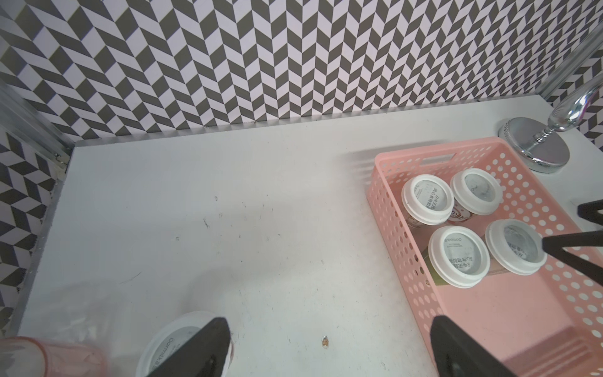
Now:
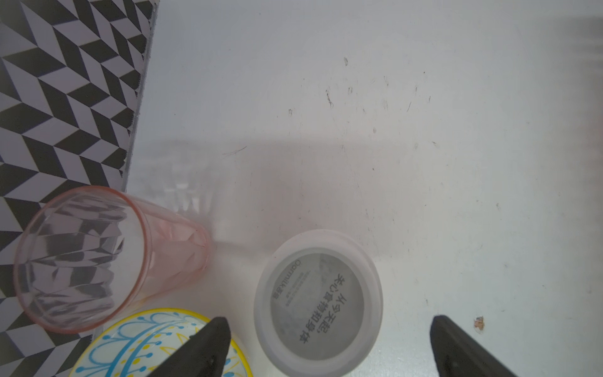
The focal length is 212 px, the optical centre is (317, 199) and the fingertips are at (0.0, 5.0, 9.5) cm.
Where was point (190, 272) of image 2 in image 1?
out of view
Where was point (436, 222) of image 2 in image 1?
[287, 283]
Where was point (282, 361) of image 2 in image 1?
out of view
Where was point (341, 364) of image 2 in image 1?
out of view
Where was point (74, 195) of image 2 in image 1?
out of view
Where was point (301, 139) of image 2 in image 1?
[186, 255]
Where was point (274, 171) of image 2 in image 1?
[165, 283]
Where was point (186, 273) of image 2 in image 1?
out of view
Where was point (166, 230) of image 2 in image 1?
[66, 357]
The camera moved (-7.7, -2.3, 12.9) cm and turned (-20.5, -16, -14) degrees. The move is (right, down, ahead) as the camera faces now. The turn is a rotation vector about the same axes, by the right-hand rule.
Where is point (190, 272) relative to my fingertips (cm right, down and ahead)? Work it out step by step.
In image 1: out of view, so can't triangulate
Depth by eye: about 16.4 cm
Right of the camera: about -9.9 cm
Down from the camera: about 5.3 cm
Offset = (right, down, depth) - fingertips = (-9.9, 5.3, 16.4) - (0.0, 5.0, 9.5) = (-9.9, 0.3, 6.9) cm
Between the fingers? no
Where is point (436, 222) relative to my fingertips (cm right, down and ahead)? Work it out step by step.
In image 1: (287, 283)
Lens distortion: small
Corrected for the turn = (287, 283) rotated by (20.5, 16, 14) degrees = (338, 201)
Shift in x = 338 - 436 = -98 px
Pixels from centre = 338 - 317 = 21 px
Depth = (focal length * move right - pixels from centre * move ahead) / shift = (212 * (-7.7) - 21 * 12.9) / (-98) = (-1632.4 - 270.9) / (-98) = -1903.3 / (-98) = 19.4 cm
Right of the camera: about 10.9 cm
Down from the camera: about 1.9 cm
Offset = (right, down, depth) - fingertips = (10.9, 1.9, 19.4) - (0.0, 5.0, 9.5) = (10.9, -3.1, 9.9) cm
Between the fingers? no
